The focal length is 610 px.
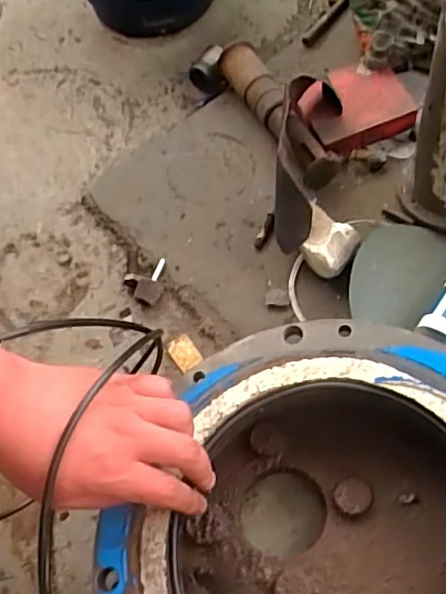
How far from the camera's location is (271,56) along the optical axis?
81.1 centimetres

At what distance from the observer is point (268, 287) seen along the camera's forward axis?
65.0 cm

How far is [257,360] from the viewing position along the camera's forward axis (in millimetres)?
515

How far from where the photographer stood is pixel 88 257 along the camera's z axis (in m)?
0.715

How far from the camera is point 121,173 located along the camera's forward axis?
76.0 cm

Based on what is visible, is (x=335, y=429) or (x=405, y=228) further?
(x=405, y=228)

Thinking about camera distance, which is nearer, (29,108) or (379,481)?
(379,481)

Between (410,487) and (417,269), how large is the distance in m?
0.226

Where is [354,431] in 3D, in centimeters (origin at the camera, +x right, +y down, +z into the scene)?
(12.2, 12.5, 54.6)

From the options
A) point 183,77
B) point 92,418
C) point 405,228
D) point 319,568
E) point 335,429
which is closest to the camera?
point 92,418

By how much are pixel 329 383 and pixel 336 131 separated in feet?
1.083

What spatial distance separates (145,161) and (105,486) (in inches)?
18.06

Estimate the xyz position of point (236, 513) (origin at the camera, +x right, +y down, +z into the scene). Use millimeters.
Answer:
(12, 195, 535)

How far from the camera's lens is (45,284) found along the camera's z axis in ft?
2.299

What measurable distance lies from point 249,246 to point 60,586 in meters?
0.388

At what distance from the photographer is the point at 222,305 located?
0.651 metres

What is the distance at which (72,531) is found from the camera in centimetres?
57.2

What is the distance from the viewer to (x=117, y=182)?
29.54 inches

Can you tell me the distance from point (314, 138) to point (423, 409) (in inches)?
13.75

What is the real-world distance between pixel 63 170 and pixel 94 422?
45.1 centimetres

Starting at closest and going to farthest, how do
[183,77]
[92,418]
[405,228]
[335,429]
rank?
[92,418]
[335,429]
[405,228]
[183,77]

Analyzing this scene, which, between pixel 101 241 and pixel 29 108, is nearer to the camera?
pixel 101 241

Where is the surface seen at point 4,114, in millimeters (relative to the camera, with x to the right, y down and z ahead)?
(-278, -232, 831)
